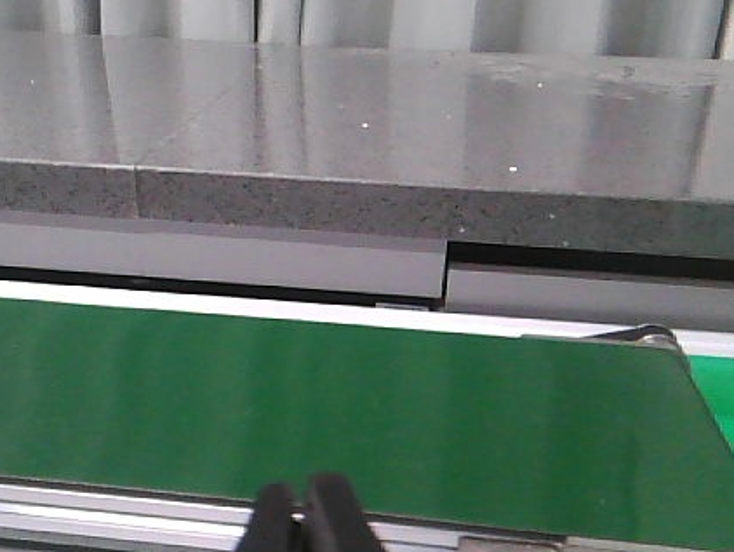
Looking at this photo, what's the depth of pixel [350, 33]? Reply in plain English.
1.162 m from the camera.

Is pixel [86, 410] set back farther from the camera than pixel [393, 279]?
No.

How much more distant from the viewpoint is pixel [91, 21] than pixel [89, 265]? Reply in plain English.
0.611 m, approximately.

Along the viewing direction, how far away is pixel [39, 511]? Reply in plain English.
I'd estimate 0.316 m.

